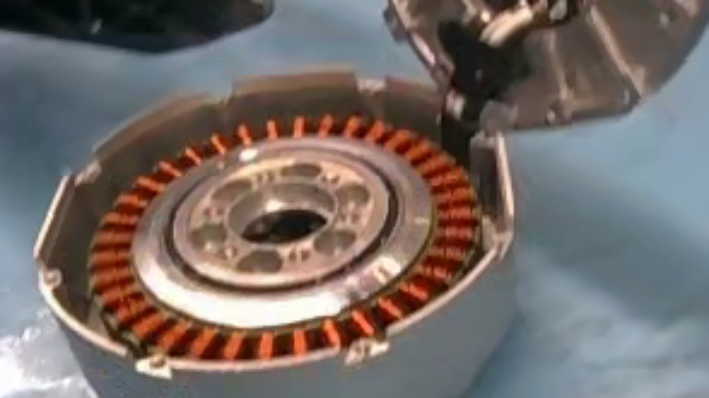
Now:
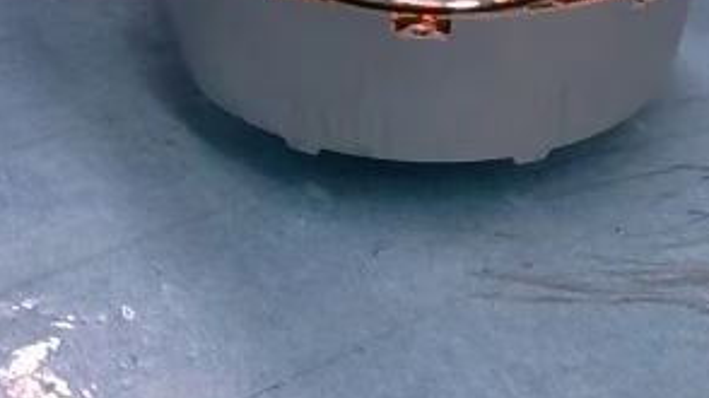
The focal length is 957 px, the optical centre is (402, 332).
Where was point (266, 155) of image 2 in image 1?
hidden
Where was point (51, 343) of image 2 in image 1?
out of view
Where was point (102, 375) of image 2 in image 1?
out of view
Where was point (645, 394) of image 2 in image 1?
out of view
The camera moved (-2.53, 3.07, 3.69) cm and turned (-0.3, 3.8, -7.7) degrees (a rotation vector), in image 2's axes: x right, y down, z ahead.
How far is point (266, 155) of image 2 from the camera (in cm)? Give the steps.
Same point in image 1: hidden, so can't triangulate
Depth: about 16.3 cm
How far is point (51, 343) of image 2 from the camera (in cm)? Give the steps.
Same point in image 1: out of view, so can't triangulate
Depth: about 13.3 cm
